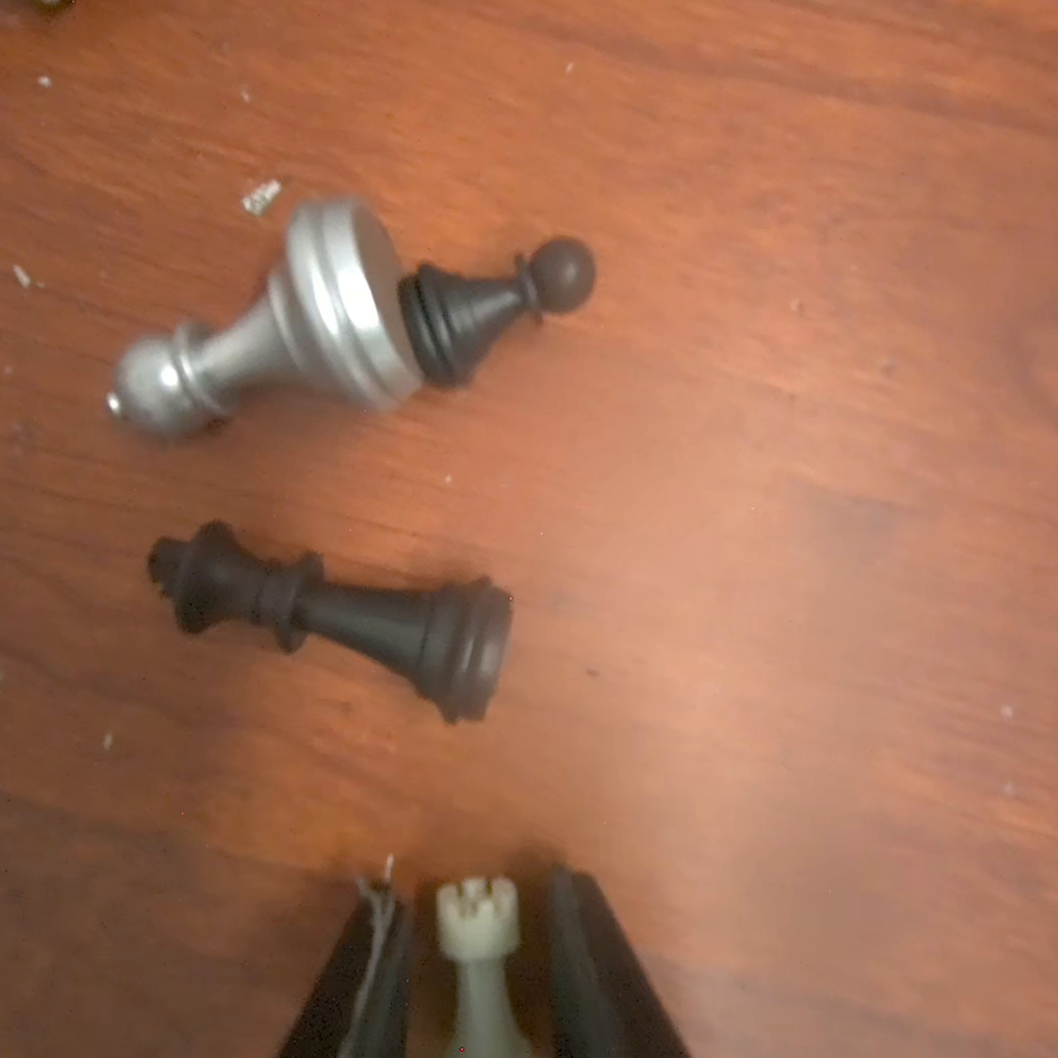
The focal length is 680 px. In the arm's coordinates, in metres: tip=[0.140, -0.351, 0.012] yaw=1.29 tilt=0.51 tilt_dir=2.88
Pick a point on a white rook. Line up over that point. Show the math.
White rook: pixel (479, 926)
Spot straight below the gripper: (490, 888)
Error right in the picture ~ -0.001 m
Error up in the picture ~ -0.002 m
Picture right, in the arm's axes = (cos(yaw), sin(yaw)) = (cos(1.29), sin(1.29)) = (0.277, 0.961)
Picture up, in the arm's axes = (-sin(yaw), cos(yaw)) = (-0.961, 0.277)
Move = error right * picture right + error up * picture up = -0.001 * (0.277, 0.961) + (-0.002) * (-0.961, 0.277) = (0.002, -0.002) m
Target = tip + move = (0.140, -0.351) + (0.002, -0.002) = (0.142, -0.353) m
Length of the move = sqrt(0.002**2 + (-0.002)**2) = 0.003 m
Lined up before moving (within 0.02 m)? 0.003 < 0.02, so yes
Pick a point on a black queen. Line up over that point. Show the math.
Black queen: pixel (337, 619)
Spot straight below the gripper: (490, 888)
Error right in the picture ~ -0.020 m
Error up in the picture ~ 0.036 m
Picture right, in the arm's axes = (cos(yaw), sin(yaw)) = (cos(1.29), sin(1.29)) = (0.277, 0.961)
Picture up, in the arm's axes = (-sin(yaw), cos(yaw)) = (-0.961, 0.277)
Move = error right * picture right + error up * picture up = -0.020 * (0.277, 0.961) + 0.036 * (-0.961, 0.277) = (-0.040, -0.009) m
Target = tip + move = (0.140, -0.351) + (-0.040, -0.009) = (0.100, -0.360) m
Length of the move = sqrt((-0.040)**2 + (-0.009)**2) = 0.041 m
Lined up before moving (within 0.02 m)? 0.041 >= 0.02, so no
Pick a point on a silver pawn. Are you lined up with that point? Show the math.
Silver pawn: pixel (285, 326)
Spot straight below the gripper: (490, 888)
Error right in the picture ~ -0.024 m
Error up in the picture ~ 0.070 m
Picture right, in the arm's axes = (cos(yaw), sin(yaw)) = (cos(1.29), sin(1.29)) = (0.277, 0.961)
Picture up, in the arm's axes = (-sin(yaw), cos(yaw)) = (-0.961, 0.277)
Move = error right * picture right + error up * picture up = -0.024 * (0.277, 0.961) + 0.070 * (-0.961, 0.277) = (-0.074, -0.004) m
Target = tip + move = (0.140, -0.351) + (-0.074, -0.004) = (0.066, -0.355) m
Length of the move = sqrt((-0.074)**2 + (-0.004)**2) = 0.074 m
Lined up (within 0.02 m)? 0.074 >= 0.02, so no
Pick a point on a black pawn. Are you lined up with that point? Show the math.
Black pawn: pixel (487, 301)
Spot straight below the gripper: (490, 888)
Error right in the picture ~ 0.000 m
Error up in the picture ~ 0.074 m
Picture right, in the arm's axes = (cos(yaw), sin(yaw)) = (cos(1.29), sin(1.29)) = (0.277, 0.961)
Picture up, in the arm's axes = (-sin(yaw), cos(yaw)) = (-0.961, 0.277)
Move = error right * picture right + error up * picture up = 0.000 * (0.277, 0.961) + 0.074 * (-0.961, 0.277) = (-0.071, 0.020) m
Target = tip + move = (0.140, -0.351) + (-0.071, 0.020) = (0.069, -0.331) m
Length of the move = sqrt((-0.071)**2 + 0.020**2) = 0.074 m
Lined up (within 0.02 m)? 0.074 >= 0.02, so no
